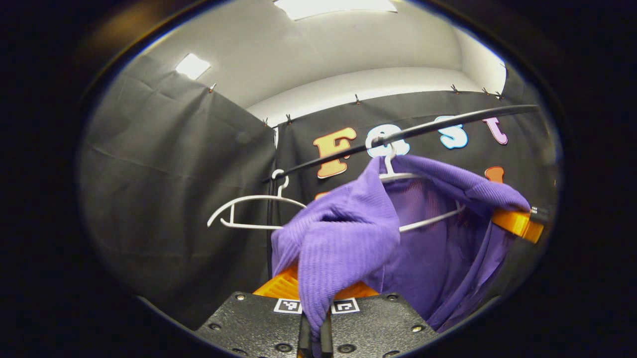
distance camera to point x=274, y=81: 176.5 cm
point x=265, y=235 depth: 79.6 cm
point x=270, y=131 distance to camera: 113.7 cm
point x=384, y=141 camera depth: 25.7 cm
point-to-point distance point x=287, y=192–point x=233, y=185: 32.0 cm
